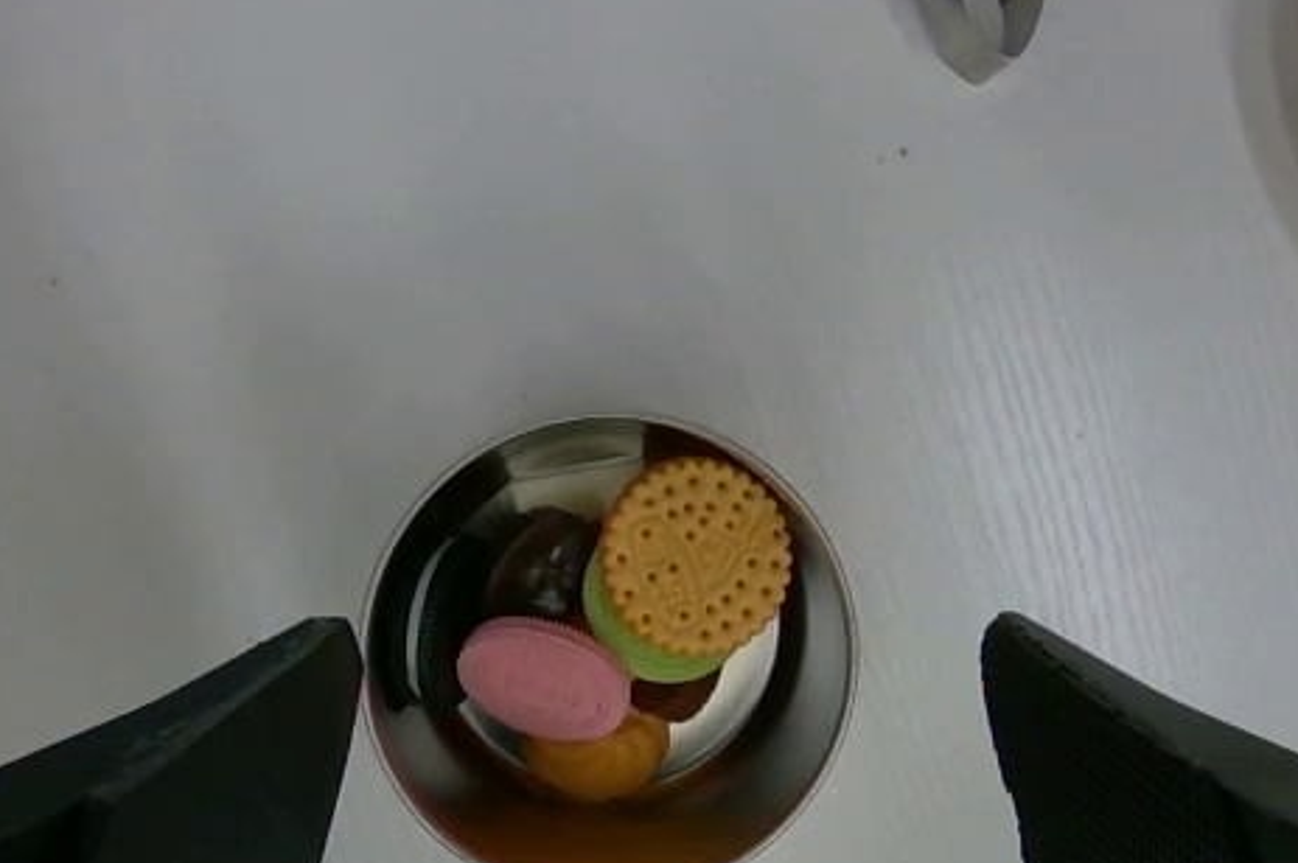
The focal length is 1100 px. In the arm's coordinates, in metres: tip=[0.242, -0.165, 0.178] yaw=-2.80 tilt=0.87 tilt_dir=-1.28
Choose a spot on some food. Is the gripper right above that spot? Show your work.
Food: pixel (693, 553)
Spot straight below the gripper: (639, 584)
Gap right in the picture ≈ 0.012 m
Gap up in the picture ≈ 0.007 m
Picture right, in the arm's axes = (cos(yaw), sin(yaw)) = (cos(-2.80), sin(-2.80)) = (-0.942, -0.335)
Picture up, in the arm's axes = (-sin(yaw), cos(yaw)) = (0.335, -0.942)
Move = gap right * picture right + gap up * picture up = 0.012 * (-0.942, -0.335) + 0.007 * (0.335, -0.942) = (-0.009, -0.011) m
New position = tip + move = (0.242, -0.165) + (-0.009, -0.011) = (0.233, -0.176) m
Distance to move = sqrt((-0.009)^2 + (-0.011)^2) = 0.014 m
Lined up (within 0.02 m)? 0.014 < 0.02, so yes
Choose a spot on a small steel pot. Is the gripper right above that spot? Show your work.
Small steel pot: pixel (587, 853)
Spot straight below the gripper: (639, 584)
Gap right in the picture ≈ -0.013 m
Gap up in the picture ≈ -0.069 m
Picture right, in the arm's axes = (cos(yaw), sin(yaw)) = (cos(-2.80), sin(-2.80)) = (-0.942, -0.335)
Picture up, in the arm's axes = (-sin(yaw), cos(yaw)) = (0.335, -0.942)
Move = gap right * picture right + gap up * picture up = -0.013 * (-0.942, -0.335) + (-0.069) * (0.335, -0.942) = (-0.011, 0.069) m
New position = tip + move = (0.242, -0.165) + (-0.011, 0.069) = (0.231, -0.096) m
Distance to move = sqrt((-0.011)^2 + 0.069^2) = 0.070 m
Lined up (within 0.02 m)? 0.070 >= 0.02, so no
